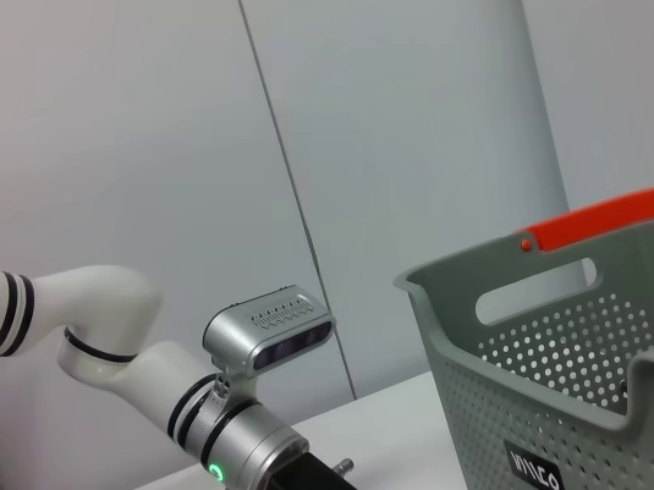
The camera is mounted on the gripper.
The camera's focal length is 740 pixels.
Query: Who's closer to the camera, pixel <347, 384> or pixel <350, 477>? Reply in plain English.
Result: Pretty sure it's pixel <350, 477>.
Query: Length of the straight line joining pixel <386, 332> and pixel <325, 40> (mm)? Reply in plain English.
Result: It comes to 365 millimeters.
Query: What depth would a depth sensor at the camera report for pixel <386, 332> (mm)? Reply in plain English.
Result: That's 934 millimeters.
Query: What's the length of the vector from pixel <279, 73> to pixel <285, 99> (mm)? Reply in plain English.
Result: Roughly 30 millimeters in a straight line.
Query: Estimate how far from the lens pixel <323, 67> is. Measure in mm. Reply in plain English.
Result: It's 871 millimeters away.
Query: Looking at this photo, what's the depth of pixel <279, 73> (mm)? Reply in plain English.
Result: Maybe 857 millimeters.
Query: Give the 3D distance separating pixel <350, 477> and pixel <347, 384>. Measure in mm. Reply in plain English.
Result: About 232 millimeters.
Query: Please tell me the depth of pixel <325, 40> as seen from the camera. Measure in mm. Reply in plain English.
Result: 868 millimeters.
